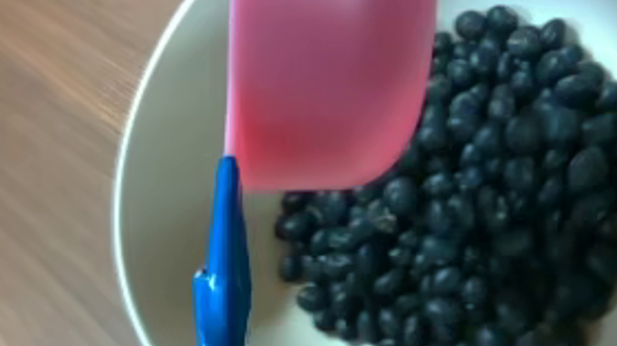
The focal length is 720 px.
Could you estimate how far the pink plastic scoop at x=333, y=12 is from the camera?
11.9 centimetres.
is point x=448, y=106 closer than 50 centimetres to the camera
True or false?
True.
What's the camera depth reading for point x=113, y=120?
40.0 centimetres.
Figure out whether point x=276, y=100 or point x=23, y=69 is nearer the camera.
Point x=276, y=100.
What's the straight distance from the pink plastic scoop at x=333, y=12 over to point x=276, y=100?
1.7 centimetres.
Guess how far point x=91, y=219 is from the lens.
38.4 centimetres.
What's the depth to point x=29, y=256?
40.3 centimetres.
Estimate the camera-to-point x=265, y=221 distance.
25.3 centimetres.
